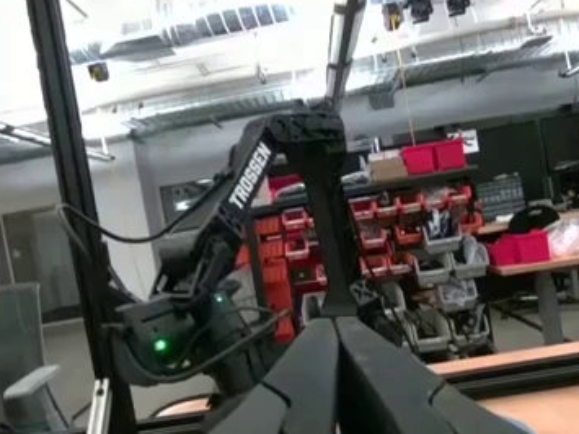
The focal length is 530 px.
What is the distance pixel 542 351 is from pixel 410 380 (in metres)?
0.83

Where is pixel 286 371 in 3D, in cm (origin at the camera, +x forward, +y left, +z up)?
(7.8, 0.1, -2.3)

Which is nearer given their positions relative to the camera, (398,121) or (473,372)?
(473,372)

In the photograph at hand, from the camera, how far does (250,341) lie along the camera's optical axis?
533 mm

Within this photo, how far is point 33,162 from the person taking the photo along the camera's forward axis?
15.929 feet

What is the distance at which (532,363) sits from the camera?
752mm

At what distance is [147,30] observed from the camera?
3.64m

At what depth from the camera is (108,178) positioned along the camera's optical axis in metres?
4.93

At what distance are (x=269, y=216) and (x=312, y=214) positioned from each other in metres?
2.07

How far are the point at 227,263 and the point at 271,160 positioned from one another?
144 millimetres

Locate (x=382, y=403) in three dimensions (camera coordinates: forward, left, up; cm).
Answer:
(7.0, -1.2, -2.5)

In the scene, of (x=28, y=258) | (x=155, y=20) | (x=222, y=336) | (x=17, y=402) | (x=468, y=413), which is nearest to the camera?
(x=468, y=413)

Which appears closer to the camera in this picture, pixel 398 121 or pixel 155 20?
pixel 155 20

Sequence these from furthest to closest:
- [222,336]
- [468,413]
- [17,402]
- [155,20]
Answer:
[155,20]
[17,402]
[222,336]
[468,413]

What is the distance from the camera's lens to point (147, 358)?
0.49 meters

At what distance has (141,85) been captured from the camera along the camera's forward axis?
4.54 metres

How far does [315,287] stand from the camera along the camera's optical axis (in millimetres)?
2744

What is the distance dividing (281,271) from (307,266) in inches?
5.52

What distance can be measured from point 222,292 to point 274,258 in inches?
88.39

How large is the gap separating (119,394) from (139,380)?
0.859 ft

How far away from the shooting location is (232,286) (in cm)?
56.7

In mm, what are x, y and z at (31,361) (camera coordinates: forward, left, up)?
(2130, 1070, -598)

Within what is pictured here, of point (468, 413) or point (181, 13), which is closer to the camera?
point (468, 413)
